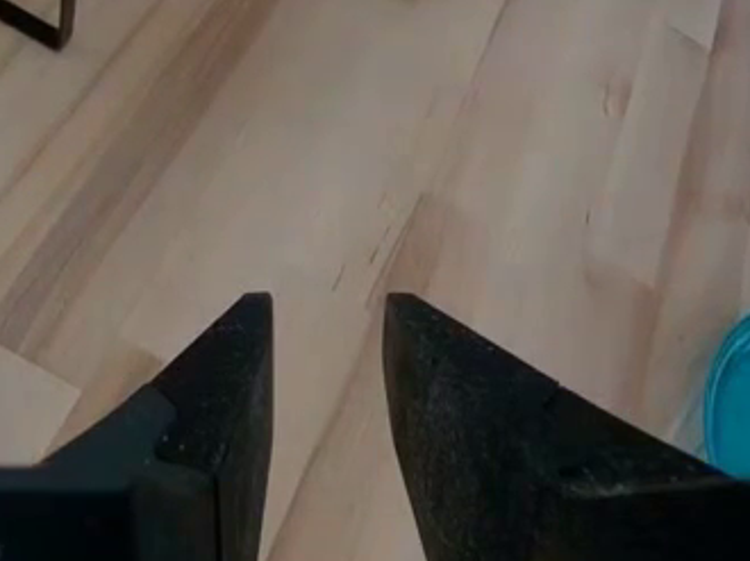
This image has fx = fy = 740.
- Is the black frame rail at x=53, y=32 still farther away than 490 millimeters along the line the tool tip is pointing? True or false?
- False
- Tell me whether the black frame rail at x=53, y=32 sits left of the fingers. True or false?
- True
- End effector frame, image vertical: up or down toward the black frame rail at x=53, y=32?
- Up
